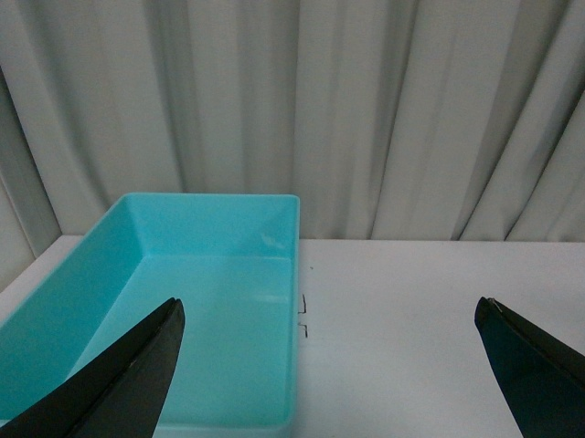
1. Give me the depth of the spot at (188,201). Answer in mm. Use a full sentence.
The spot at (188,201) lies at roughly 498 millimeters from the camera.
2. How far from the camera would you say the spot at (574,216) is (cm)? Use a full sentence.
The camera is separated from the spot at (574,216) by 56.5 centimeters.
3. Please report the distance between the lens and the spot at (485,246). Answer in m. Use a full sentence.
The spot at (485,246) is at a depth of 0.586 meters.
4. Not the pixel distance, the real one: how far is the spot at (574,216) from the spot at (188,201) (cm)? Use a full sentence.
The actual distance between the spot at (574,216) and the spot at (188,201) is close to 58.7 centimeters.
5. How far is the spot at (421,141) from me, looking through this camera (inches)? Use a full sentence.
The spot at (421,141) has a depth from the camera of 19.1 inches.
